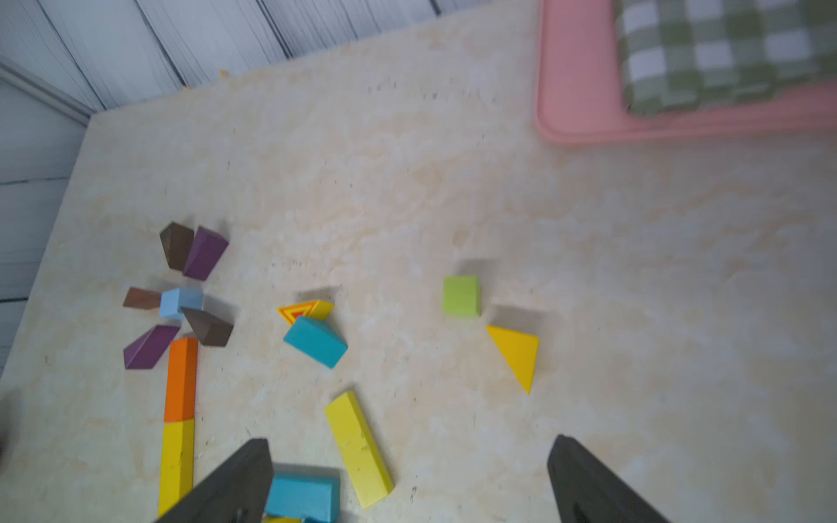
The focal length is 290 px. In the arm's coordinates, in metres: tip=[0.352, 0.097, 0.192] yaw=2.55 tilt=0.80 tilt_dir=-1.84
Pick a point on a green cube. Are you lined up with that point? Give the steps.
Green cube: at (461, 295)
Spot straight below the gripper: (477, 399)
Gap right in the image ≈ -0.006 m
Gap up in the image ≈ 0.079 m
Image right, in the arm's axes = (cos(yaw), sin(yaw)) = (cos(2.55), sin(2.55)) = (-0.830, 0.558)
Image up, in the arm's axes = (-sin(yaw), cos(yaw)) = (-0.558, -0.830)
Move = gap right × image right + gap up × image up = -0.006 × (-0.830, 0.558) + 0.079 × (-0.558, -0.830) = (-0.039, -0.069) m
Target = tip + move = (0.352, 0.097) + (-0.039, -0.069) = (0.313, 0.028) m
Length of the move = √((-0.039)² + (-0.069)²) = 0.079 m
Lined up (within 0.02 m)? 0.079 ≥ 0.02, so no
